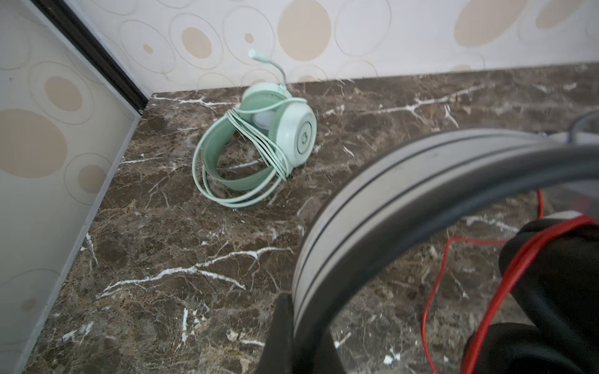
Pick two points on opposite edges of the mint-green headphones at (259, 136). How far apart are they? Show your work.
Physical span ≈ 20.8 cm
Edge pixels: (223, 204), (286, 89)
Span in the image = √((286 - 223)² + (204 - 89)²) = 131 px
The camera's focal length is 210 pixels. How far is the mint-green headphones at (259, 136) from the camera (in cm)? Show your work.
Distance = focal length × physical span / span in the image = 210 × 20.8 / 131 = 33.3 cm
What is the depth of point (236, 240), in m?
0.342
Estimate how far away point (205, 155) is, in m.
0.367
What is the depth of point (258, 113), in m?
0.352
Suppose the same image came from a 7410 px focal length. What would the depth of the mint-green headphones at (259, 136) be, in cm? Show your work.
Distance = focal length × physical span / span in the image = 7410 × 20.8 / 131 = 1176.5 cm
